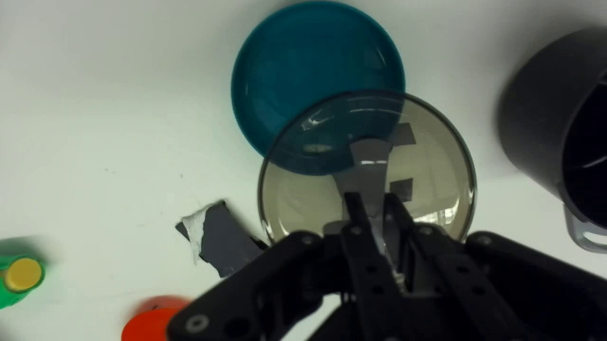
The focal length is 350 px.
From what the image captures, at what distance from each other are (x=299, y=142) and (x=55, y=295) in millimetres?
308

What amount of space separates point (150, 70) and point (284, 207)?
0.149 metres

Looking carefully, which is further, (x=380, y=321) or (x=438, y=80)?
(x=438, y=80)

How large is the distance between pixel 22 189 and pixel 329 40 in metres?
0.279

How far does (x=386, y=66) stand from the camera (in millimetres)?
239

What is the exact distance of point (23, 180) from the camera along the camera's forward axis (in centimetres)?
28.8

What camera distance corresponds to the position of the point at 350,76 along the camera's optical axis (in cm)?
24.5

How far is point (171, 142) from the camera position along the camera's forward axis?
271mm

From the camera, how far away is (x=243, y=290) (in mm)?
96

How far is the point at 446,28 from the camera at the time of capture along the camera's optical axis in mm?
234

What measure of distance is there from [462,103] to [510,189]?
0.086 m

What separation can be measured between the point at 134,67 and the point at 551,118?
26.8cm

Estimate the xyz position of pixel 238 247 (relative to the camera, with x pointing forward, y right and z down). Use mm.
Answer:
(297, -57, 65)

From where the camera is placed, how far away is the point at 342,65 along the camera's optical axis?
0.796ft

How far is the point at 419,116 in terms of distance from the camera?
183 mm

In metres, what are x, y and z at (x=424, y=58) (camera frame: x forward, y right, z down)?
(0.242, 0.083, -0.079)

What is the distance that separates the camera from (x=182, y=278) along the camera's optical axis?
0.321 m

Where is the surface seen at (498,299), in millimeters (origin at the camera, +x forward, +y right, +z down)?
(86, 48, 32)

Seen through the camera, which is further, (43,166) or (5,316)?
(5,316)

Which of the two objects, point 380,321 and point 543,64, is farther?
point 543,64

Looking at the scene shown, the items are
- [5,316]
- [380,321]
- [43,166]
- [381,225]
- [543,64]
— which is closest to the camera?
[380,321]

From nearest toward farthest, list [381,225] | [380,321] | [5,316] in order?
1. [380,321]
2. [381,225]
3. [5,316]

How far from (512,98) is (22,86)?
353 mm
